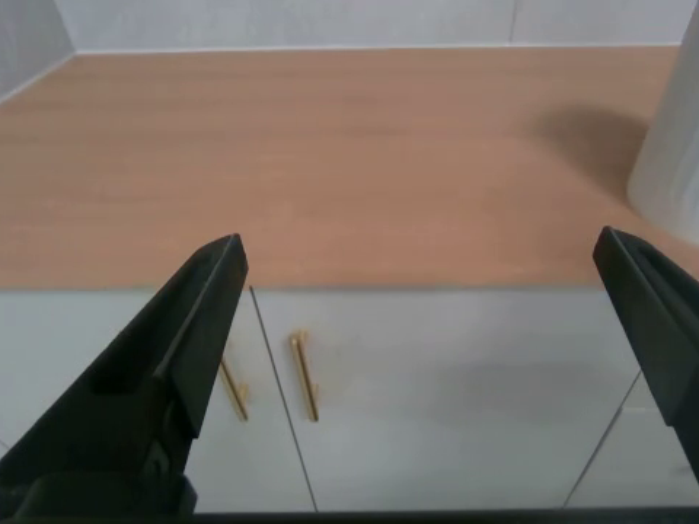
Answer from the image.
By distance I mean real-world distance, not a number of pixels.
distance from the point at (424, 89) to the point at (109, 88) is roughly 46.2 cm
The range from the camera to the point at (286, 184) is 47.9 cm.
In the real scene, the point at (85, 201) and the point at (201, 221) are separated by 13.3 cm, point to point.
Measured from the camera, the point at (310, 245) is 40.1 cm away.
